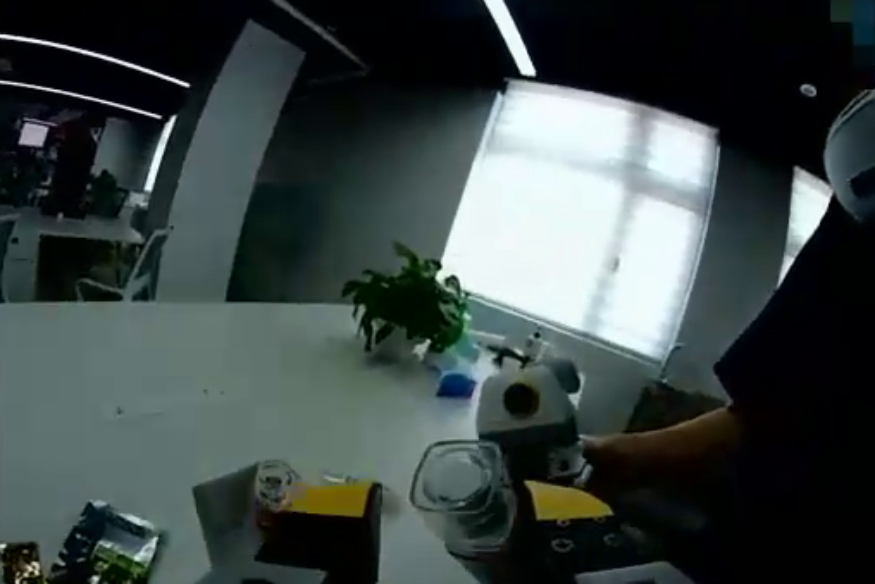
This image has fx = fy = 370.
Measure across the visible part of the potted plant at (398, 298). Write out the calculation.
Physical size ≈ 33.4 cm
Edges: (376, 270), (441, 350)
Size in pixels = √((441 − 376)² + (350 − 270)²) = 103 px
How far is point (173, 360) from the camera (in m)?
0.62
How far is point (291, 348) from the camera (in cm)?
96.0
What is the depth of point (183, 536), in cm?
27.2
